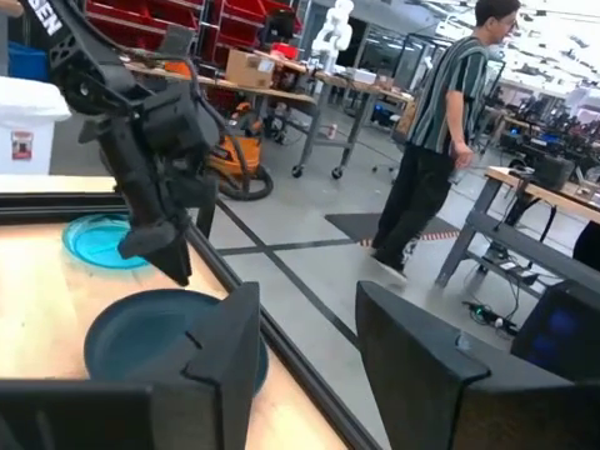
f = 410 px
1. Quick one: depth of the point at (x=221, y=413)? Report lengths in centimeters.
Approximately 5.9 cm.
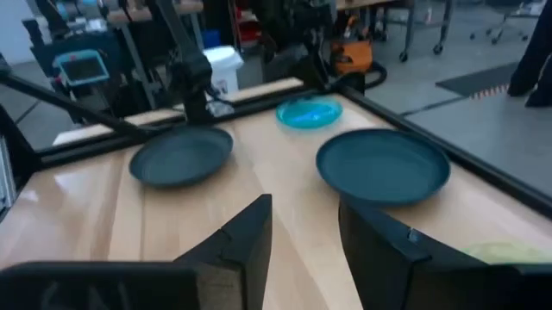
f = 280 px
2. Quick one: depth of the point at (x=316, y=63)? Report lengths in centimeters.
Approximately 46.8 cm.
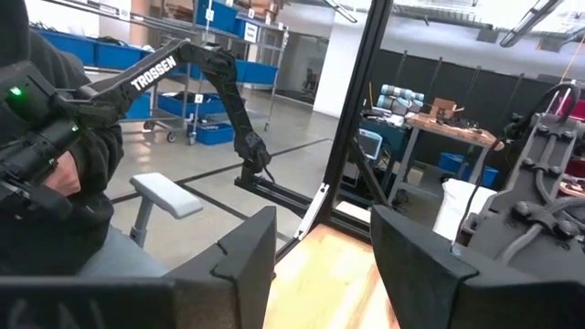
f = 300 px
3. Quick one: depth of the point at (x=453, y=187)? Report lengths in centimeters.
Approximately 238.1 cm.
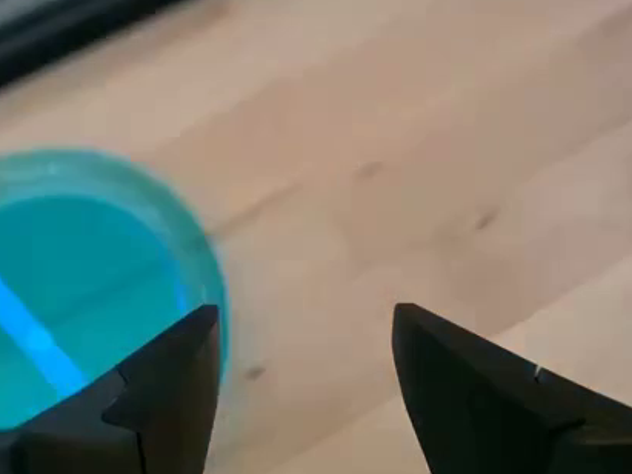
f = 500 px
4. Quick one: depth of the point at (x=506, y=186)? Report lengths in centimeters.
Approximately 22.6 cm.
